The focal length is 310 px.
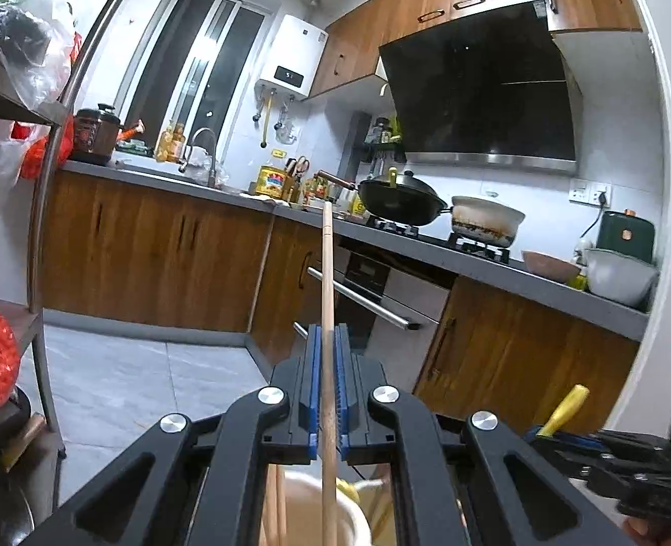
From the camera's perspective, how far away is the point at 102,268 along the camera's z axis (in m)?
1.12

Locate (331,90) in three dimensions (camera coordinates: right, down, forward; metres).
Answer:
(-0.016, -1.056, 1.597)

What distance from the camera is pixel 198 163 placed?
1634 mm

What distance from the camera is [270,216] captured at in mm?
1490

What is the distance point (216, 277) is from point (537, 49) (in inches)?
65.09

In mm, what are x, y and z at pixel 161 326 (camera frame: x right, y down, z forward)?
(-846, 270, 1341)

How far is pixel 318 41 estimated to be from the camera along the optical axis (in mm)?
1677

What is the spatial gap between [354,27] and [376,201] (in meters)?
1.24

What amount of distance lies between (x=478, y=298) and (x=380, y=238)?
0.32 m

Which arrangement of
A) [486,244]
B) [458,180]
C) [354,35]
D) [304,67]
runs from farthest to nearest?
[304,67] → [354,35] → [458,180] → [486,244]

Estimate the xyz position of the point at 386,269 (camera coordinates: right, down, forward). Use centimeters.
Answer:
(13.7, -0.9, 83.4)

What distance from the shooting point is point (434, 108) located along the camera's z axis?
119.3 cm

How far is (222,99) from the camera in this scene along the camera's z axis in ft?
5.80

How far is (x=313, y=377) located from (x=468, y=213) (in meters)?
0.88

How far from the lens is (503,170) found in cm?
111.8

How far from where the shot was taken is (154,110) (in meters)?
1.55

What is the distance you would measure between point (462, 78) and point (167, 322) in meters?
1.71

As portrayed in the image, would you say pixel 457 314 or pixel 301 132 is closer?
pixel 457 314

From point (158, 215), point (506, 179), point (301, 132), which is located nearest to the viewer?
point (506, 179)

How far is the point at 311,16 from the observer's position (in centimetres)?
172.7

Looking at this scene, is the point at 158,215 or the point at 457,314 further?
the point at 158,215

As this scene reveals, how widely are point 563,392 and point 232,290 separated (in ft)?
4.66

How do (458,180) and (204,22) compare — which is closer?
(458,180)
